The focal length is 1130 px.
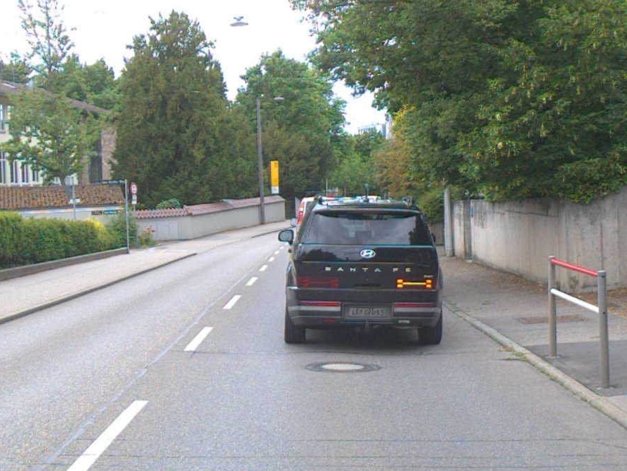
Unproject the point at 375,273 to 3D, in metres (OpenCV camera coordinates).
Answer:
(0.69, 0.40, 12.60)

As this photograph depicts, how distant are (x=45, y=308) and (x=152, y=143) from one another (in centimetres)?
5282

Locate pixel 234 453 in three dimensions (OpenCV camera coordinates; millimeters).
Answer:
(-522, 1379, 7561)

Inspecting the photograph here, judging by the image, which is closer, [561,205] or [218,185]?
[561,205]

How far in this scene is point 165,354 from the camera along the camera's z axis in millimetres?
12827

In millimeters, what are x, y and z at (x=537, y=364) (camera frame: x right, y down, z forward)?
(2324, 1277, 11752)

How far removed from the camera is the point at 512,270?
24654mm

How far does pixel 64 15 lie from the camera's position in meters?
64.8

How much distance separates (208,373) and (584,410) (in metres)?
3.95

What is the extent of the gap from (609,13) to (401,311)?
7796mm

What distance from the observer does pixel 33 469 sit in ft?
23.0

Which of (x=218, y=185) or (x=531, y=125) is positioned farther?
(x=218, y=185)

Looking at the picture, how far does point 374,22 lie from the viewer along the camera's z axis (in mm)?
23602

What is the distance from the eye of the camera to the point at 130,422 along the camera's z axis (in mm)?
8577

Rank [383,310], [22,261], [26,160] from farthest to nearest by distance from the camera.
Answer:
[26,160] > [22,261] > [383,310]

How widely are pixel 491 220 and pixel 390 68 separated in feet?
20.5

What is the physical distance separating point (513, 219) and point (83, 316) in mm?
9590

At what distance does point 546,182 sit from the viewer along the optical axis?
18904 mm

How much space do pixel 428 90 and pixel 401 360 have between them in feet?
32.1

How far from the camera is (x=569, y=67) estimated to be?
61.8 ft

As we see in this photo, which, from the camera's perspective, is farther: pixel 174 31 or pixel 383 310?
pixel 174 31

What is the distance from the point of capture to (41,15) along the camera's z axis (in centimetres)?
6545

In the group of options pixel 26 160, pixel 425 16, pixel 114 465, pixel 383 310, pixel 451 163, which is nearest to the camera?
pixel 114 465
